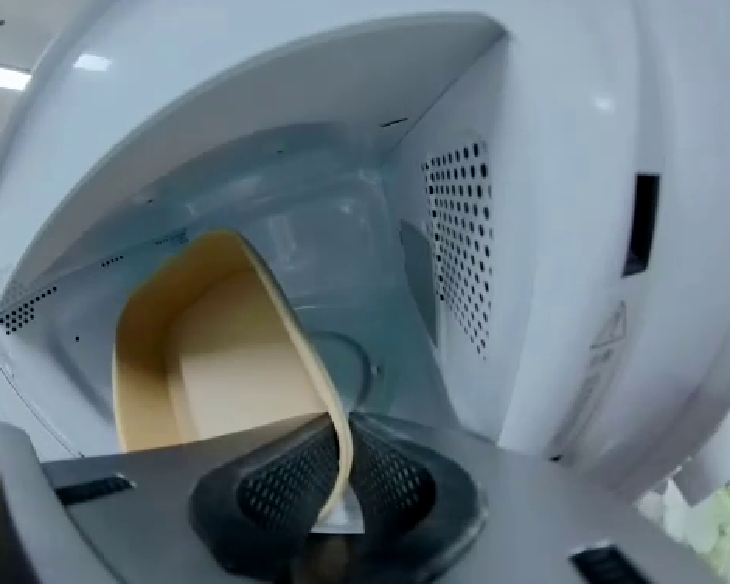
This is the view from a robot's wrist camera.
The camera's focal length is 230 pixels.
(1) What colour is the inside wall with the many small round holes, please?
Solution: White or pale grey
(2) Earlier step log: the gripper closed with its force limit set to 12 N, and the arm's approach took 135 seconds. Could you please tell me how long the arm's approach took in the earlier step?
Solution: 135 seconds
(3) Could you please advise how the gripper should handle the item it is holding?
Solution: Keep a steady grip on its rim and keep it clear of the cavity walls.
(4) Could you estimate how far point (187,272) is from the camera, in millimetres? Digits only.
Solution: 141
(5) Find the depth of the yellow container seen at (222,359). I need it in millimetres. Digits only.
Solution: 141
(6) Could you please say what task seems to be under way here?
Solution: Moving a container into or out of a microwave
